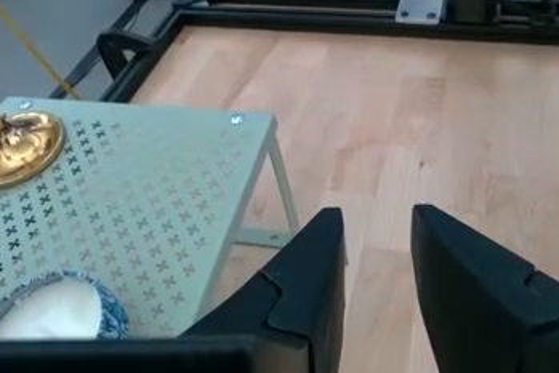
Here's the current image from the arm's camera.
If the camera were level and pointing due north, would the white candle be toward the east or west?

west

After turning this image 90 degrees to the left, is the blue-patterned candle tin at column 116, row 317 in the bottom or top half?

bottom

